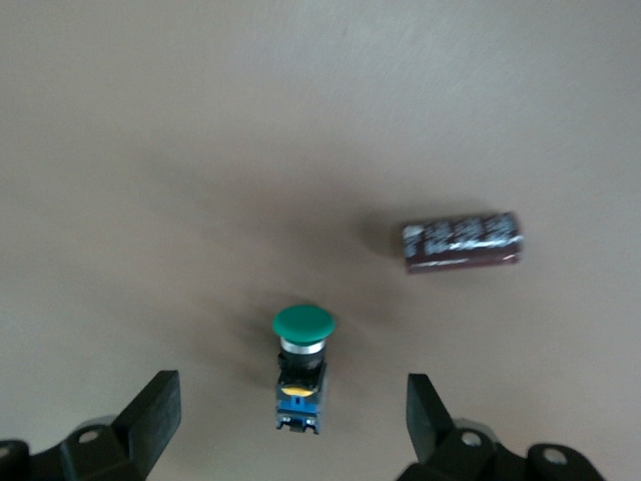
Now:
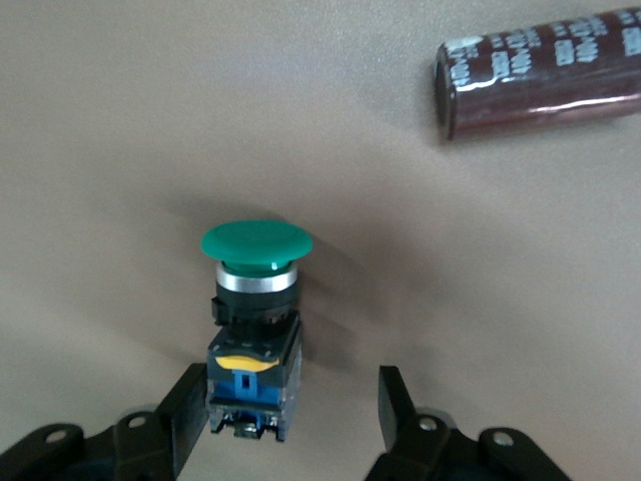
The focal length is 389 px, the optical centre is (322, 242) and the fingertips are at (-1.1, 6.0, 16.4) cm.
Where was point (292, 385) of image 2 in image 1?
[322, 400]
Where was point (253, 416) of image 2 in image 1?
[301, 419]
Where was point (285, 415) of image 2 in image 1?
[320, 418]
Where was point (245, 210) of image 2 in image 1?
[292, 297]
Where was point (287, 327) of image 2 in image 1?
[320, 369]
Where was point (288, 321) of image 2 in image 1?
[320, 366]
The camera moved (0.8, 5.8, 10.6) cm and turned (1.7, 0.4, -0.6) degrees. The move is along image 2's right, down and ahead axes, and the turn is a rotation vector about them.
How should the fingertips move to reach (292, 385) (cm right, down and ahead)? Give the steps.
In image 1: (322, 400)
Lens distortion: small
With the camera's turn undone = (322, 400) rotated by (-1.7, -0.4, 0.6) degrees = (318, 414)
Shift in y = 414 - 385 = 29 px
Pixels from centre = 414 - 242 = 172 px
Depth = (focal length × move down - pixels from centre × move ahead) / shift = (389 × 5.8 - 172 × 10.6) / 29 = (2256.2 - 1823.2) / 29 = 433 / 29 = 14.9 cm
Right of the camera = (x - centre x) × depth / focal length = (292 - 322) × 14.9 / 389 = -1.1 cm
Down from the camera = (y - centre y) × depth / focal length = (385 - 242) × 14.9 / 389 = 5.5 cm
Offset = (right, down, depth) - fingertips = (-1.1, 5.5, 14.9) - (-1.1, 6.0, 16.4) = (0.0, -0.5, -1.5) cm
Between the fingers? yes
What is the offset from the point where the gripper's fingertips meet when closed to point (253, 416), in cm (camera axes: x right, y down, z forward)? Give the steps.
In image 1: (301, 419)
Lens distortion: small
With the camera's turn undone = (301, 419) rotated by (-1.7, -0.4, 0.6) degrees = (296, 433)
Shift in x = 296 - 253 = 43 px
Pixels from centre = 296 - 322 = -26 px
Depth = (focal length × move right - pixels from centre × move ahead) / shift = (389 × 0.8 - (-26) × 10.6) / 43 = (311.2 - (-275.6)) / 43 = 586.8 / 43 = 13.6 cm
Right of the camera = (x - centre x) × depth / focal length = (253 - 322) × 13.6 / 389 = -2.4 cm
Down from the camera = (y - centre y) × depth / focal length = (416 - 242) × 13.6 / 389 = 6.1 cm
Offset = (right, down, depth) - fingertips = (-2.4, 6.1, 13.6) - (-1.1, 6.0, 16.4) = (-1.3, 0.1, -2.8) cm
Between the fingers? maybe
